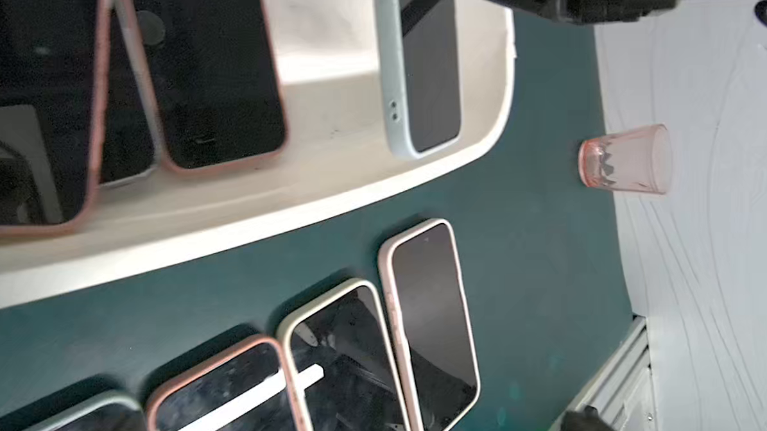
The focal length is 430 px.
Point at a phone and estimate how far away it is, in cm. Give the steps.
Pixel: (419, 259)
Edges: (412, 228), (449, 429)
Size in the image = √((449 − 412)² + (429 − 228)²) = 204 px
Real size ≈ 15.2 cm
Distance = focal length × real size / size in the image = 430 × 15.2 / 204 = 32.0 cm
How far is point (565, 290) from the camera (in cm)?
48.3
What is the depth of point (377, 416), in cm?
28.9
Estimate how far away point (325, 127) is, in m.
0.276
